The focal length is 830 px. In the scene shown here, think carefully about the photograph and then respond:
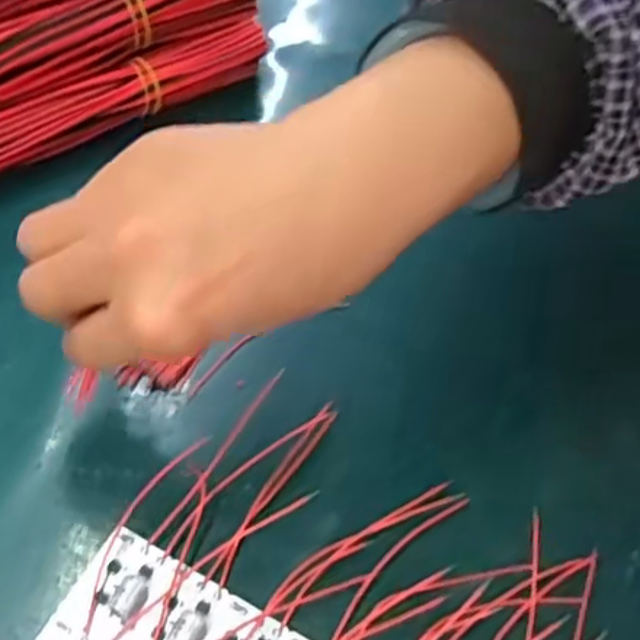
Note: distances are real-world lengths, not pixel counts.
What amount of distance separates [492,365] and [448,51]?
6.42 inches

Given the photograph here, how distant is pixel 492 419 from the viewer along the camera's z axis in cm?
38.5

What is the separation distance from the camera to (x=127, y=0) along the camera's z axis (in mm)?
435

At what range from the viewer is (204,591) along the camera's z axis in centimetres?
31.1

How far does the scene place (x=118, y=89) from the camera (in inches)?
17.31

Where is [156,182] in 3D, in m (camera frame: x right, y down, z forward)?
(-0.050, -0.042, 0.250)

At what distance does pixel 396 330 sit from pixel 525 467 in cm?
8.1

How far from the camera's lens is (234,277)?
24.7 cm

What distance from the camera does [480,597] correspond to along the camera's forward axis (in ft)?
1.074

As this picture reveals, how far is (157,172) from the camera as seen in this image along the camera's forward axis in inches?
9.89

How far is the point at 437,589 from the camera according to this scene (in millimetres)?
326

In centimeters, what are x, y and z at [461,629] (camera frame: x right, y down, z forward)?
(5.0, 11.4, 31.9)

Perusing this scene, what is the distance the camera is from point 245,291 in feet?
0.818

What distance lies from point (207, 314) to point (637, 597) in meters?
0.207

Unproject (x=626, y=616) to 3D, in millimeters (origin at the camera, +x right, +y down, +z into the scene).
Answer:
(111, 111, 333)
